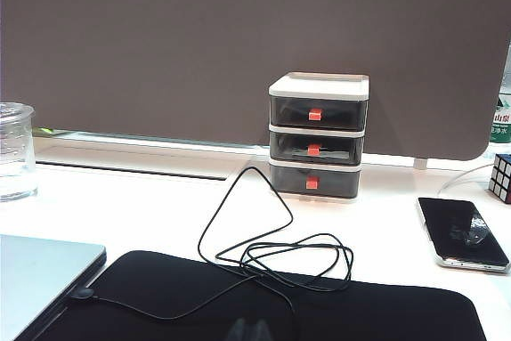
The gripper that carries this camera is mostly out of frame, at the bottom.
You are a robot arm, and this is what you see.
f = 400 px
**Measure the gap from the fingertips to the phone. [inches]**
About 17.5 in

